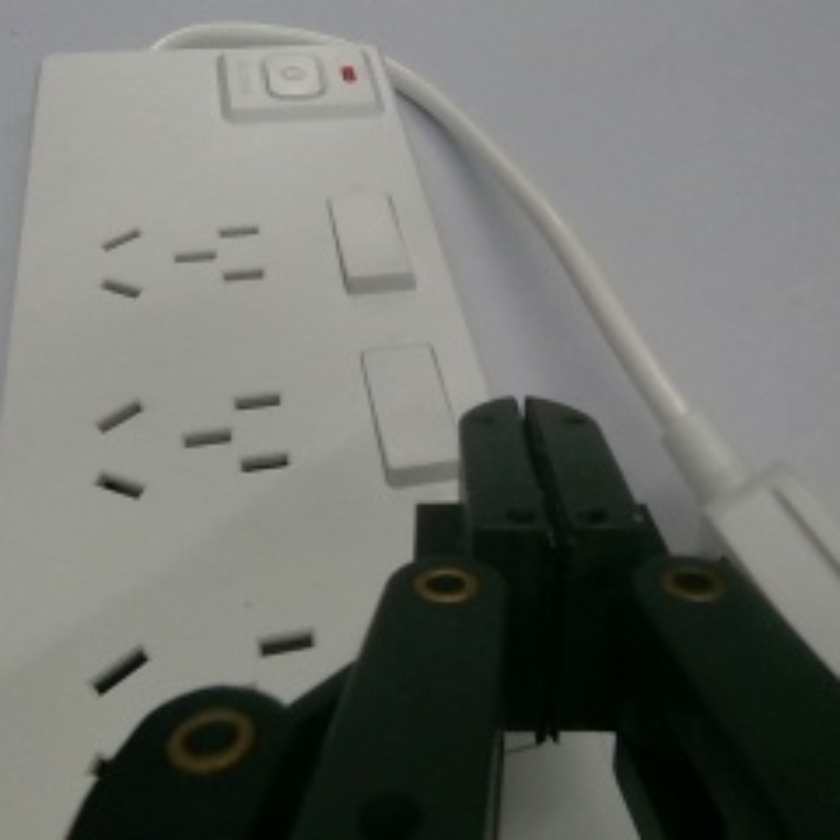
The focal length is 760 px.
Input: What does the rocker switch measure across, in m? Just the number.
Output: 0.013
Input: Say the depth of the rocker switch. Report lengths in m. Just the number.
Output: 0.136
